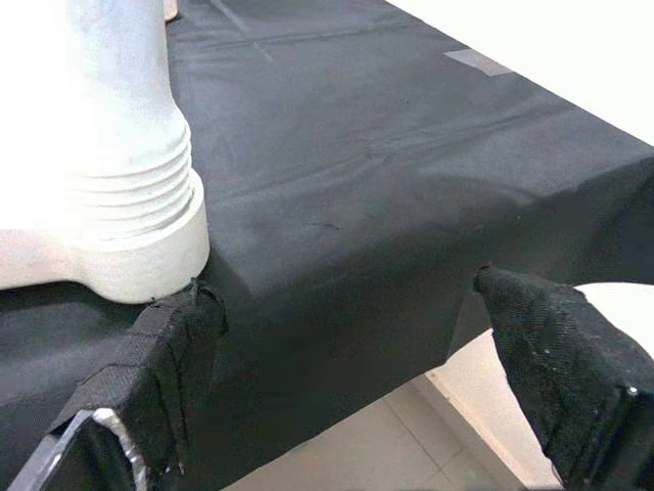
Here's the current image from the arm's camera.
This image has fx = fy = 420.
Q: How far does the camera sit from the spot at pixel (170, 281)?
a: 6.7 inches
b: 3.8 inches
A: a
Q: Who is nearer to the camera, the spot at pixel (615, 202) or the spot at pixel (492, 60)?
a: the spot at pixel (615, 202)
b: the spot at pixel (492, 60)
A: a
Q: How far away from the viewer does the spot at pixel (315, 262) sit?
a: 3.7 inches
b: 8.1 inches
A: b
